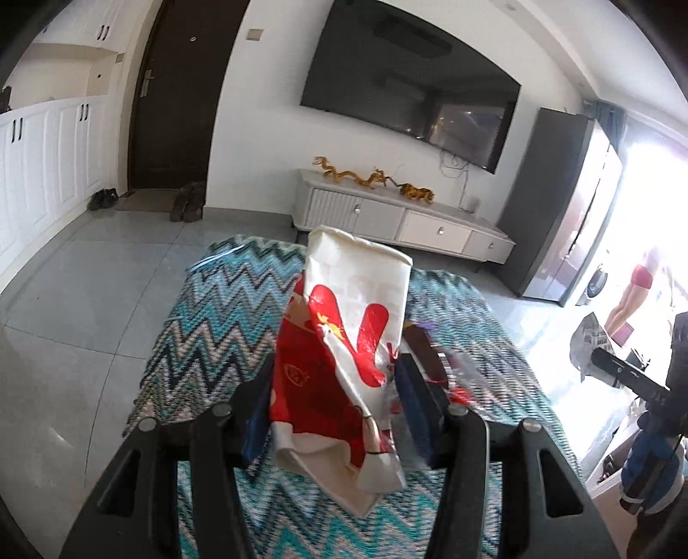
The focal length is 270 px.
- Please report the distance between the lens and the spot at (301, 383).
1: 5.5 centimetres 2: 9.9 centimetres
- 2: 9.9 centimetres
- how much further is the spot at (416, 266) than the spot at (344, 300) from the cam
1: 161.9 centimetres 2: 249.0 centimetres
- 1: 161.9 centimetres
- In this picture, how far from the camera is the spot at (398, 201)?
1: 485.3 centimetres 2: 224.5 centimetres 3: 330.1 centimetres 4: 152.7 centimetres
- 4: 152.7 centimetres
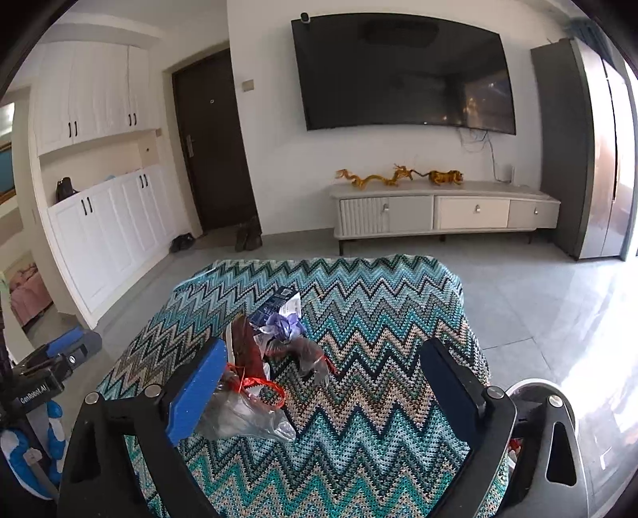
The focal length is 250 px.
- Please report the distance between the lens and the spot at (142, 154).
1: 99.9 centimetres 2: 51.8 centimetres 3: 192.5 centimetres
- 3: 192.5 centimetres
- how much further is the spot at (185, 239) than the spot at (434, 125) from the cam
1: 197.3 centimetres 2: 91.3 centimetres
- 2: 91.3 centimetres
- In this picture, how far from the camera is the spot at (286, 215)?
1: 181.7 centimetres 2: 277.0 centimetres
- 1: 181.7 centimetres
